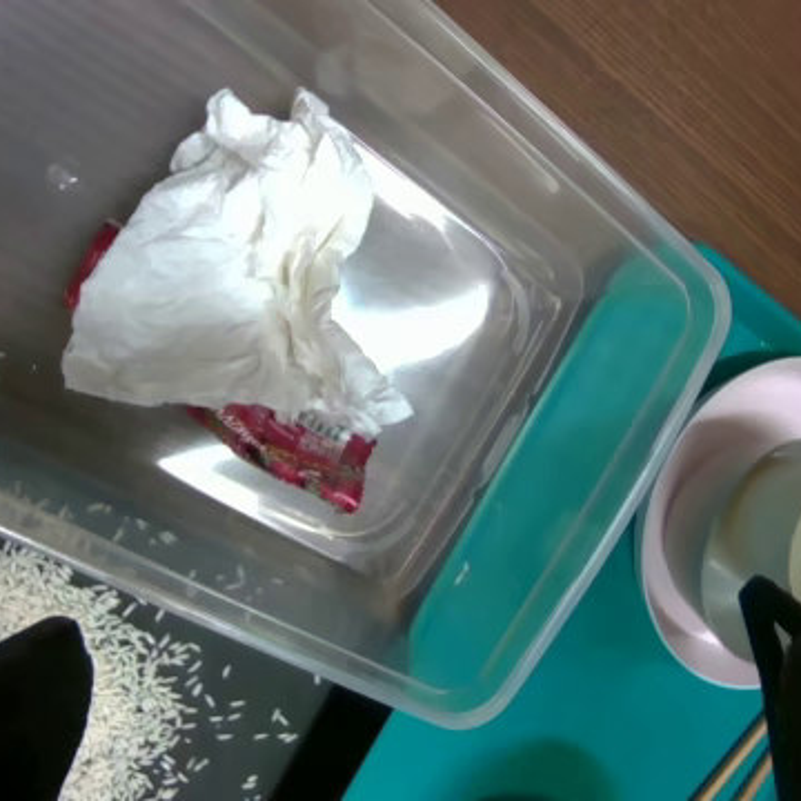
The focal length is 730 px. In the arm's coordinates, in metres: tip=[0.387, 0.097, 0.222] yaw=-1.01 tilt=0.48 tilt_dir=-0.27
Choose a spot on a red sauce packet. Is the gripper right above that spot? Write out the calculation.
Red sauce packet: at (305, 452)
Going straight down, the gripper lands at: (255, 425)
Gap right in the image: about 0.019 m
Gap up in the image: about -0.012 m
Image right, in the arm's axes = (cos(yaw), sin(yaw)) = (cos(-1.01), sin(-1.01)) = (0.532, -0.847)
Image up, in the arm's axes = (-sin(yaw), cos(yaw)) = (0.847, 0.532)
Move = gap right * image right + gap up * image up = 0.019 * (0.532, -0.847) + (-0.012) * (0.847, 0.532) = (0.000, -0.022) m
Goal = tip + move = (0.387, 0.097) + (0.000, -0.022) = (0.387, 0.075) m
Length of the move = sqrt(0.000^2 + (-0.022)^2) = 0.022 m
Lined up (within 0.02 m)? 0.022 >= 0.02, so no
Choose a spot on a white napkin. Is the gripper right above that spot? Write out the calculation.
White napkin: at (205, 330)
Going straight down, the gripper lands at: (255, 425)
Gap right in the image: about -0.017 m
Gap up in the image: about 0.035 m
Image right, in the arm's axes = (cos(yaw), sin(yaw)) = (cos(-1.01), sin(-1.01)) = (0.532, -0.847)
Image up, in the arm's axes = (-sin(yaw), cos(yaw)) = (0.847, 0.532)
Move = gap right * image right + gap up * image up = -0.017 * (0.532, -0.847) + 0.035 * (0.847, 0.532) = (0.021, 0.033) m
Goal = tip + move = (0.387, 0.097) + (0.021, 0.033) = (0.408, 0.130) m
Length of the move = sqrt(0.021^2 + 0.033^2) = 0.039 m
Lined up (within 0.02 m)? 0.039 >= 0.02, so no
